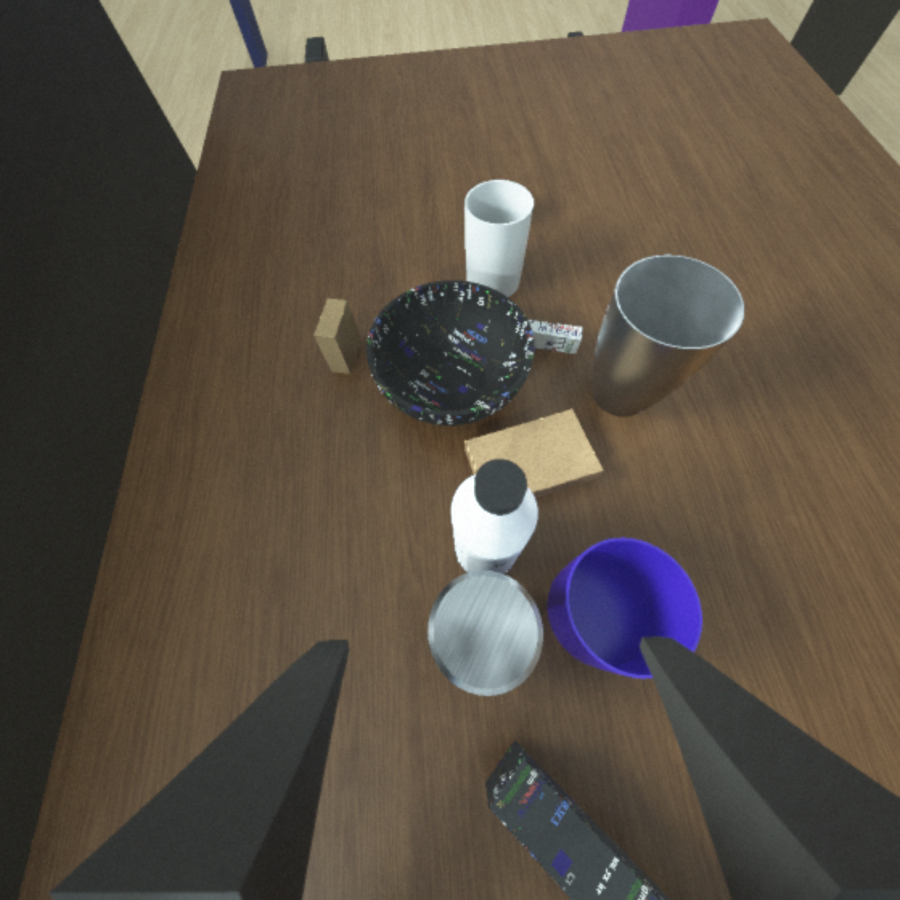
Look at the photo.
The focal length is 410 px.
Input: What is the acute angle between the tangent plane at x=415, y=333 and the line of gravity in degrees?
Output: ~44°
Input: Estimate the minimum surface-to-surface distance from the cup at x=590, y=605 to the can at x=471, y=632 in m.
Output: ~0.023 m
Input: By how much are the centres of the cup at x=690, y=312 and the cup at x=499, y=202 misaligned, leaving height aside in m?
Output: ~0.218 m
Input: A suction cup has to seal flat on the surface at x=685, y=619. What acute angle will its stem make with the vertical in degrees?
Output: ~90°
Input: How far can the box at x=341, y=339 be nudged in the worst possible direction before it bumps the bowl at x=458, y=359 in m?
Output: ~0.034 m
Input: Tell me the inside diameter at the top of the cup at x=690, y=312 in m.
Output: ~0.096 m
